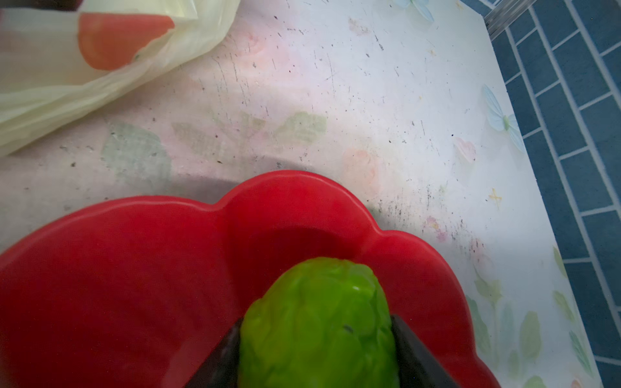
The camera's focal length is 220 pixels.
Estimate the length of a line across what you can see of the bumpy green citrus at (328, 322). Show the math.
Real size ~ 5.3 cm
Opposite edges: (242, 322), (391, 322)
Size in the image = 391 - 242 = 149 px
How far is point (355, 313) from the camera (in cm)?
6.9
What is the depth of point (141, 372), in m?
0.098
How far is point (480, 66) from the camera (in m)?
0.372
